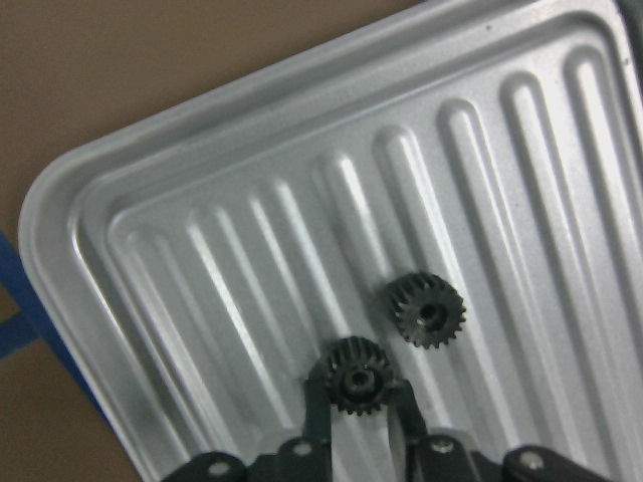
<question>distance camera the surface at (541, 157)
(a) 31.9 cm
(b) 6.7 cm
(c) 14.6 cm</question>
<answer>c</answer>
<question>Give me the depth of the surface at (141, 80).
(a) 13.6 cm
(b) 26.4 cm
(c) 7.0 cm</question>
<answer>a</answer>
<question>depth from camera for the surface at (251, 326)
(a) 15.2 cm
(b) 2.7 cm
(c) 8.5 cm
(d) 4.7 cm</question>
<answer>a</answer>
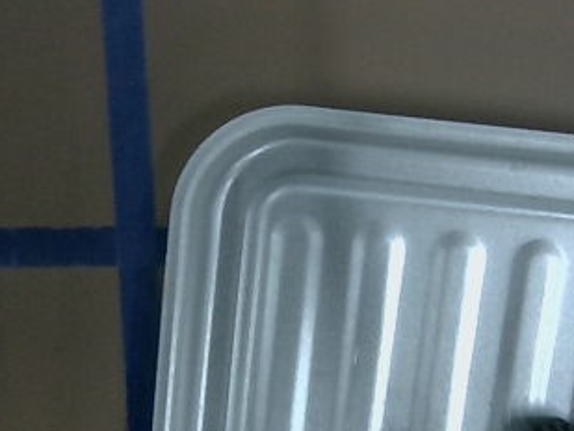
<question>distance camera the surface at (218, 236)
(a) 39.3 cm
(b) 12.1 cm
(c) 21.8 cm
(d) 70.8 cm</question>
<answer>c</answer>
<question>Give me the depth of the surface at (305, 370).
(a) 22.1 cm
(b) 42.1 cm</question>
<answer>a</answer>
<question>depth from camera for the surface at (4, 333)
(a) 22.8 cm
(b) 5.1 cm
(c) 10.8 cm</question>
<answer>a</answer>
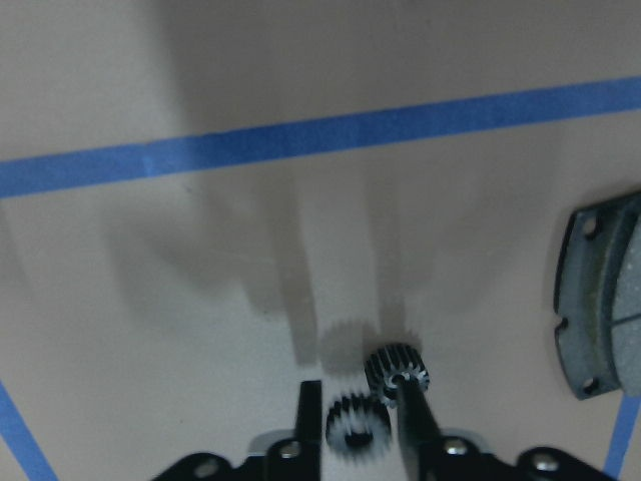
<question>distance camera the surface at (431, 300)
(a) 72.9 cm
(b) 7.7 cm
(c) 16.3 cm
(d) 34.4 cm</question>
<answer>c</answer>
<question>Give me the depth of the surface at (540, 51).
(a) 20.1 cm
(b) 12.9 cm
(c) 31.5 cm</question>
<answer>b</answer>
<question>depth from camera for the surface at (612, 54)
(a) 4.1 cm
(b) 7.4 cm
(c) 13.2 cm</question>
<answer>c</answer>
